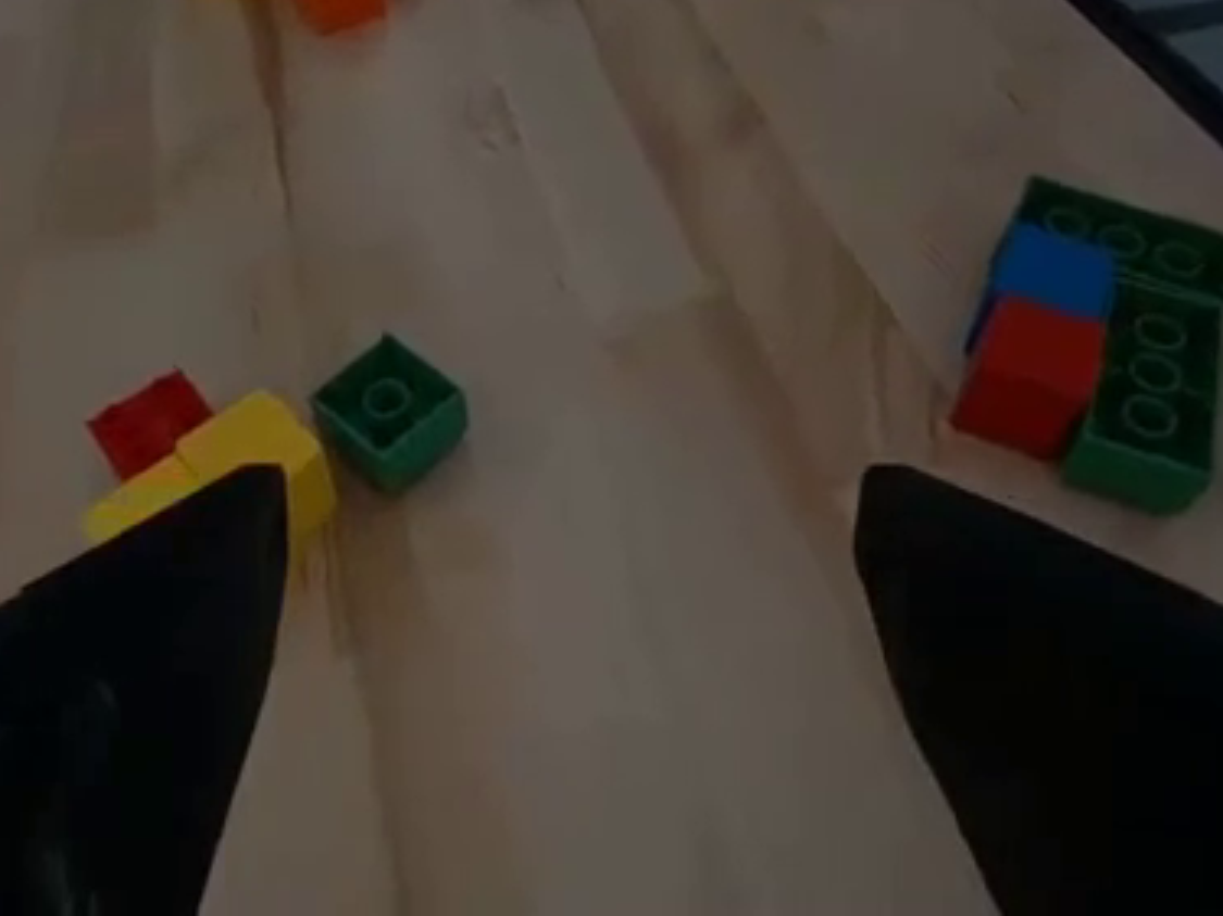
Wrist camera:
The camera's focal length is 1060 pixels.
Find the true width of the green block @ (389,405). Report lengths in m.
0.04 m
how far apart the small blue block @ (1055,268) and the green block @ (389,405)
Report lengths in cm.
20 cm
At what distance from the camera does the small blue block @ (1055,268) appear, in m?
0.31 m
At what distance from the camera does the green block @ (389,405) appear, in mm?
306 mm
